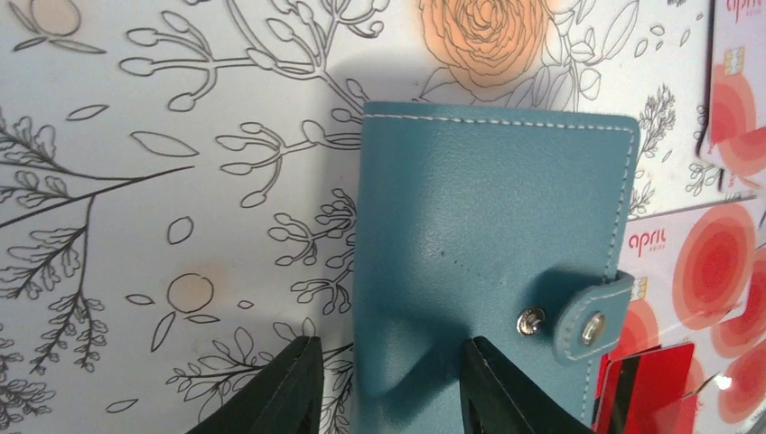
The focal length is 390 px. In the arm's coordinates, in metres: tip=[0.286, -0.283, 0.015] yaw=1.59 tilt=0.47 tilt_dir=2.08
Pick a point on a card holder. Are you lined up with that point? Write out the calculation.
Card holder: at (496, 185)
Going straight down, the gripper lands at: (392, 357)
Offset right in the picture ≈ 0.021 m
Offset up in the picture ≈ 0.042 m
Picture right, in the arm's axes = (cos(yaw), sin(yaw)) = (cos(1.59), sin(1.59)) = (-0.019, 1.000)
Picture up, in the arm's axes = (-sin(yaw), cos(yaw)) = (-1.000, -0.019)
Move = offset right × picture right + offset up × picture up = 0.021 × (-0.019, 1.000) + 0.042 × (-1.000, -0.019) = (-0.042, 0.020) m
Target = tip + move = (0.286, -0.283) + (-0.042, 0.020) = (0.244, -0.263) m
Distance to move = √((-0.042)² + 0.020²) = 0.047 m
Lined up (within 0.02 m)? 0.047 ≥ 0.02, so no
